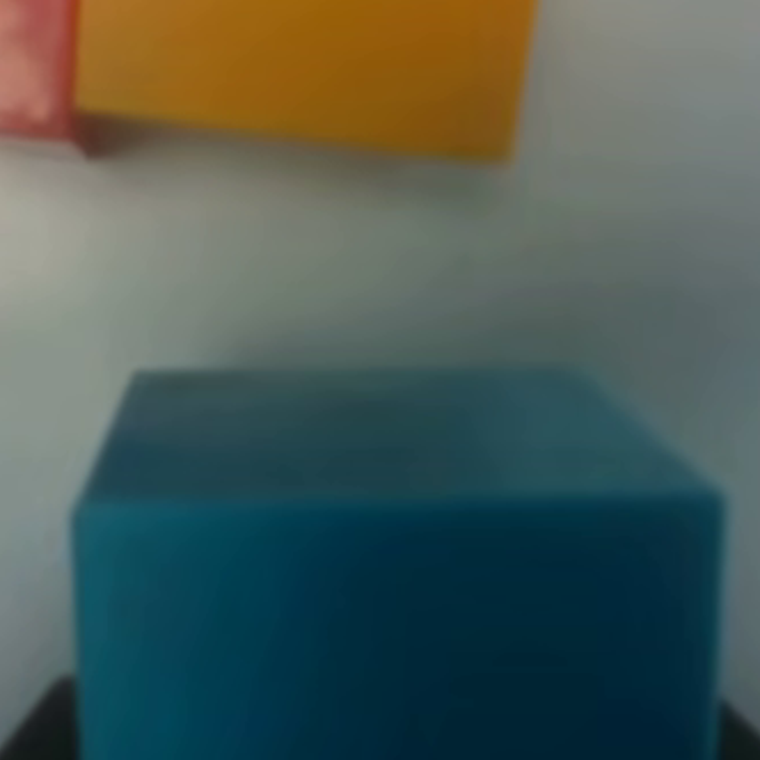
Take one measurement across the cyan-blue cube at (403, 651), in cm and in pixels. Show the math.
Actual size ≈ 4.2 cm
Edges: (78, 651), (717, 651)
Apparent size = 717 − 78 = 639 px
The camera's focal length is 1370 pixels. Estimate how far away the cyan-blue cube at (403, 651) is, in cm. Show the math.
Distance from the camera = focal length × actual size / apparent size = 1370 × 4.2 / 639 = 9.0 cm
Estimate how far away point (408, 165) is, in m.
0.16
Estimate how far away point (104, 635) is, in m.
0.09
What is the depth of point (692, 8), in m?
0.16
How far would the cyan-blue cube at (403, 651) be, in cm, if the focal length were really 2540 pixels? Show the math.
Distance from the camera = focal length × actual size / apparent size = 2540 × 4.2 / 639 = 16.7 cm
